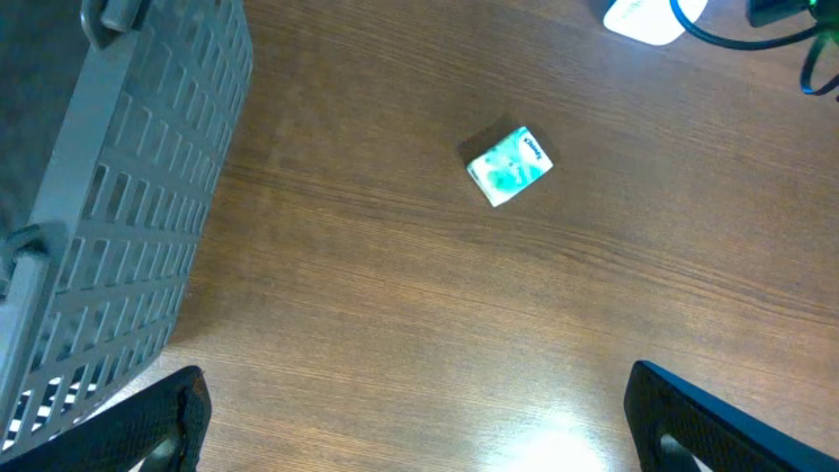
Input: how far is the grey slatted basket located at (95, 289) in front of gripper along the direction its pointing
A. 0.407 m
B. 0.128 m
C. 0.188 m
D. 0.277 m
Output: B
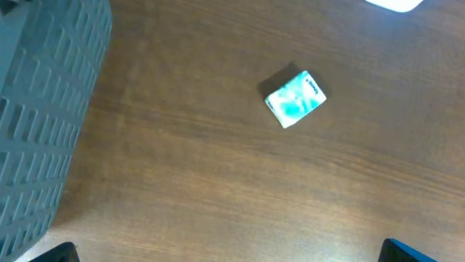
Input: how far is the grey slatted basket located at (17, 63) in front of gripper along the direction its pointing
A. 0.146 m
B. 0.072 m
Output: A
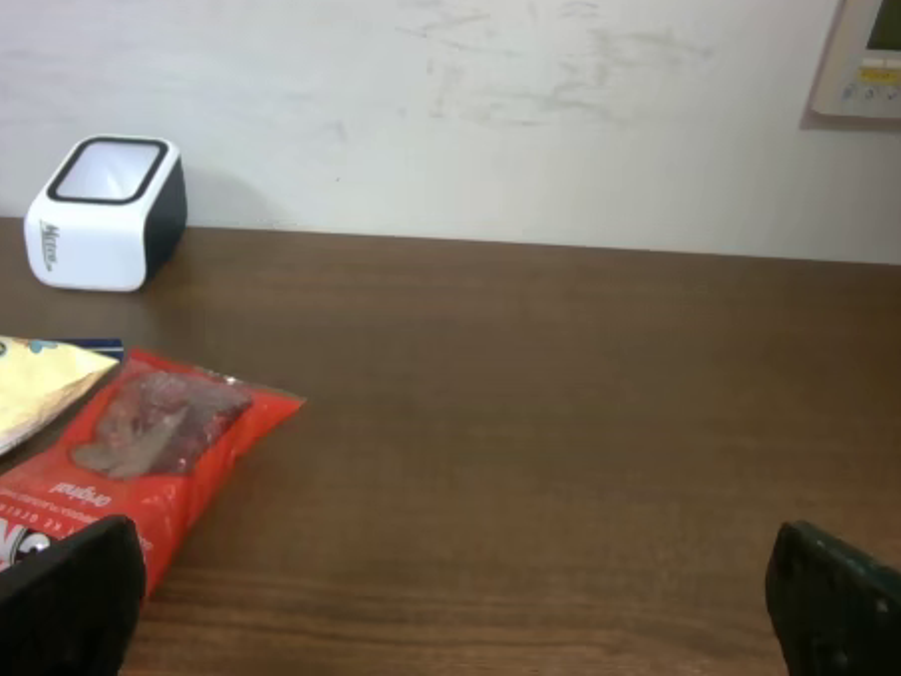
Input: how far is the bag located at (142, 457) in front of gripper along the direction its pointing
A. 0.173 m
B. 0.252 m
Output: A
